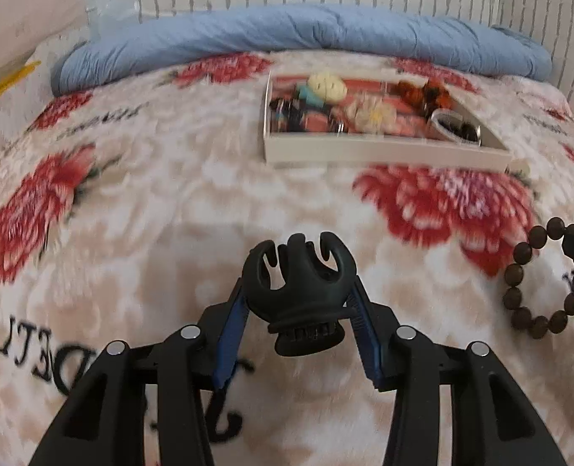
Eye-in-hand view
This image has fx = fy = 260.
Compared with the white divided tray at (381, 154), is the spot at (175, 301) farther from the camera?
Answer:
No
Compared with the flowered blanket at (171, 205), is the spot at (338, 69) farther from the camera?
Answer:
Yes
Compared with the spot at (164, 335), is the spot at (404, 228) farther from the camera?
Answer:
Yes
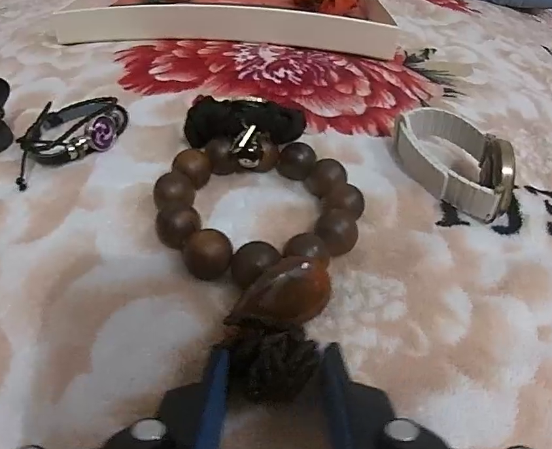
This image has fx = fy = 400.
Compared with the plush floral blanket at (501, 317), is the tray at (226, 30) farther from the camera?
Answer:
Yes
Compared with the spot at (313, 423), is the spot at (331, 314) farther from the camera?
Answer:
Yes
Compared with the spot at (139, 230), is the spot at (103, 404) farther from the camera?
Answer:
No
